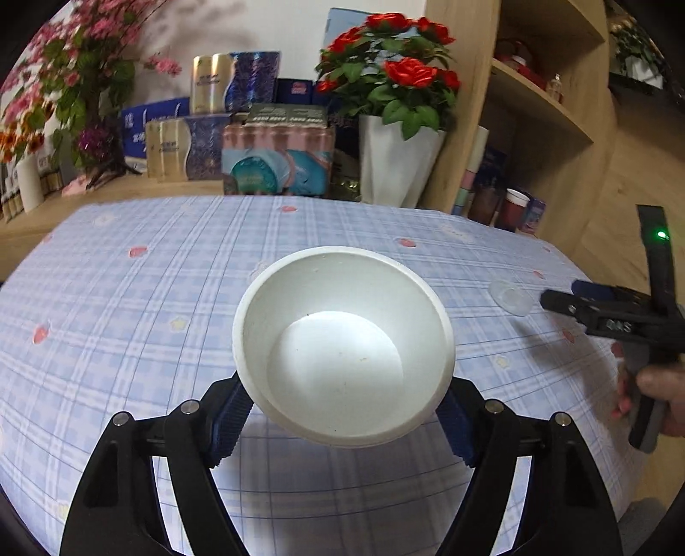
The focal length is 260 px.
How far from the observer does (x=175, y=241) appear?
0.901 ft

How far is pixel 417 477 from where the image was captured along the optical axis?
122mm

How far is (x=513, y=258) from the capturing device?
40.4 centimetres

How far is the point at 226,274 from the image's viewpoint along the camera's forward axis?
0.800 ft

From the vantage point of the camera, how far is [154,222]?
1.007 ft

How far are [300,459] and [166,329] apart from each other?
0.143m

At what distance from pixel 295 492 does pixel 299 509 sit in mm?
11

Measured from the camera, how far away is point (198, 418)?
65 mm

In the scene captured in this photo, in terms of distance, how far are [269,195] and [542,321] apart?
0.473 meters

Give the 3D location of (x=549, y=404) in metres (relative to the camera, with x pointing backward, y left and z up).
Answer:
(-0.168, -0.194, -0.111)

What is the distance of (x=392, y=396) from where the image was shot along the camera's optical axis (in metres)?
0.110

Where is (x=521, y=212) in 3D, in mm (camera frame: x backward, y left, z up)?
(-541, -462, 185)

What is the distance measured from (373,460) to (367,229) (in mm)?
302

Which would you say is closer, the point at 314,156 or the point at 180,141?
the point at 314,156

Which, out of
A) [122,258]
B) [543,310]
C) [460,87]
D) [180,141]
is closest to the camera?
[122,258]

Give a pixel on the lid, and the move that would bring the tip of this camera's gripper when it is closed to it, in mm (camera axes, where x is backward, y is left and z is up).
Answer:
[512,297], offset (-164, -226, 17)

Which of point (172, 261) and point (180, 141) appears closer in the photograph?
point (172, 261)

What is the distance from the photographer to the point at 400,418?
8.3cm

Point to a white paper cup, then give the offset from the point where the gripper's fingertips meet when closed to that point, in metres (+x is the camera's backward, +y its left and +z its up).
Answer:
(343, 342), offset (0.000, -0.001, 0.005)
